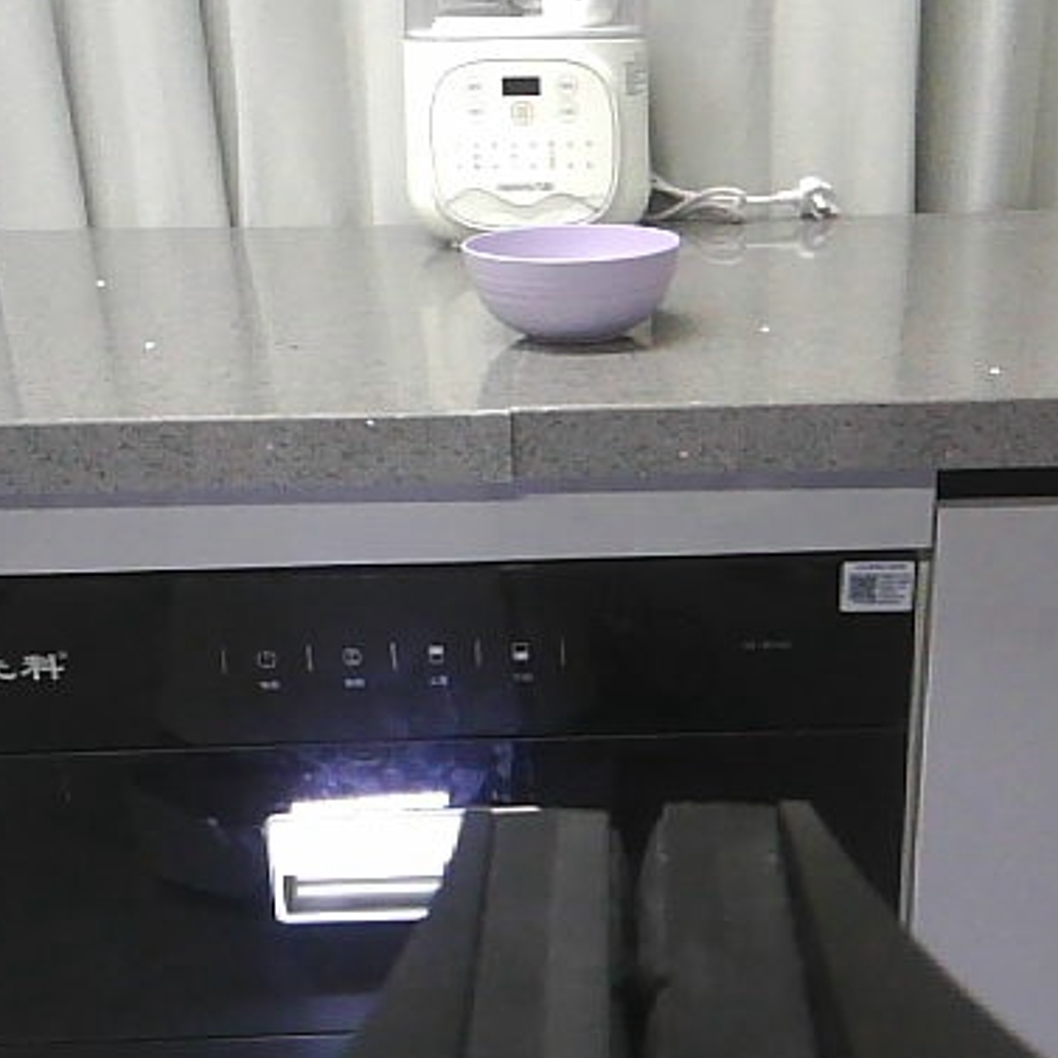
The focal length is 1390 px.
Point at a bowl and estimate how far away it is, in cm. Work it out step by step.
Position in the image: (562, 282)
Edge pixels: (472, 283), (669, 283)
Apparent size = 669 - 472 = 197 px
Actual size ≈ 11.6 cm
Distance = focal length × actual size / apparent size = 1390 × 11.6 / 197 = 81.8 cm
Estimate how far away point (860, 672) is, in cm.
78.4
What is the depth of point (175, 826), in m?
0.816
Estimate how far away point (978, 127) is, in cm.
129.2
